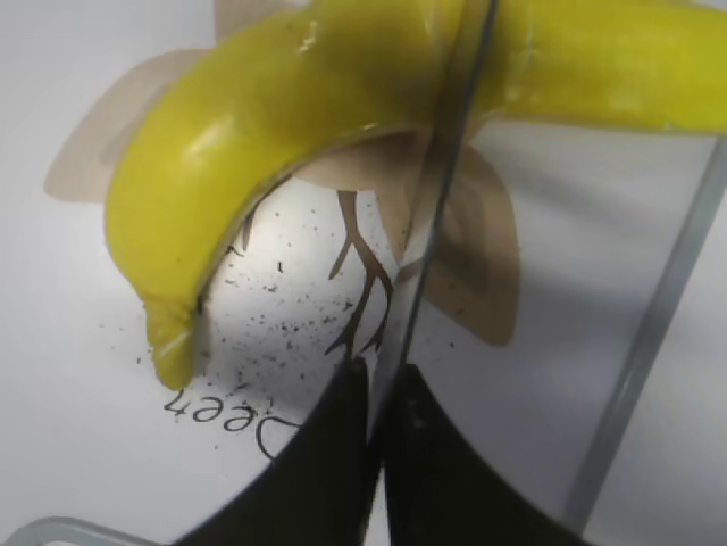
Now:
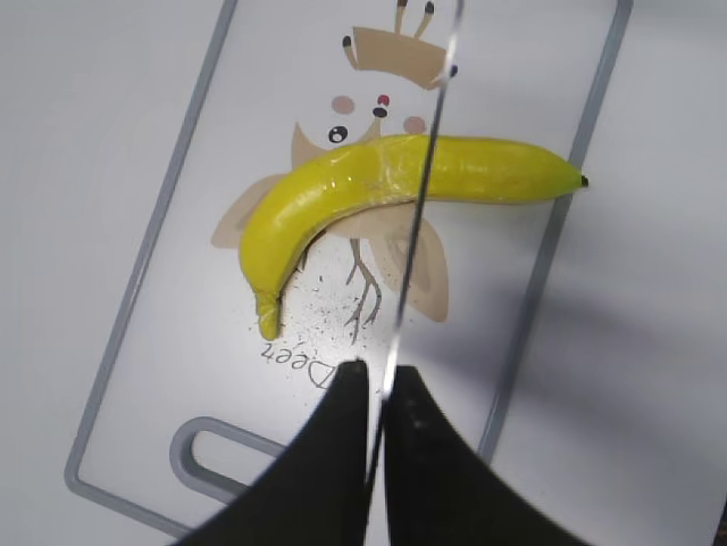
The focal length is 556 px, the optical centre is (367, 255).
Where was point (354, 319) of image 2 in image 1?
[345, 341]
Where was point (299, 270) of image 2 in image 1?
[237, 250]
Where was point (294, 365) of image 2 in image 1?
[229, 425]
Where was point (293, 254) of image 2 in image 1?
[230, 224]
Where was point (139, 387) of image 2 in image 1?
out of view
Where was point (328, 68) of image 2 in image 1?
out of view
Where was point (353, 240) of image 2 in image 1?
[344, 194]
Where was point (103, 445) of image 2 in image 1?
out of view
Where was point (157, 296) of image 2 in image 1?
out of view
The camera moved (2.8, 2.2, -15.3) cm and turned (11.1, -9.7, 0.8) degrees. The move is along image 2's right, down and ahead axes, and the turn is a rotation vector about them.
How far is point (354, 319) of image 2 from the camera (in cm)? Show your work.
Same point in image 1: (345, 341)
Lens distortion: small
Corrected for the turn = (345, 341) rotated by (-11.1, 9.7, -0.8) degrees = (443, 457)
Parallax in y = 457 - 319 = 138 px
Pixels from centre = 457 - 255 = 202 px
Depth = (focal length * move down - pixels from centre * move ahead) / parallax = (556 * 2.2 - 202 * (-15.3)) / 138 = (1223.2 - (-3090.6)) / 138 = 4313.8 / 138 = 31.3 cm
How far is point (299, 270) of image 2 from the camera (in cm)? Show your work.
Same point in image 1: (237, 250)
Lens distortion: small
Corrected for the turn = (237, 250) rotated by (-11.1, 9.7, -0.8) degrees = (333, 359)
Parallax in y = 359 - 270 = 89 px
Pixels from centre = 359 - 255 = 104 px
Depth = (focal length * move down - pixels from centre * move ahead) / parallax = (556 * 2.2 - 104 * (-15.3)) / 89 = (1223.2 - (-1591.2)) / 89 = 2814.4 / 89 = 31.6 cm
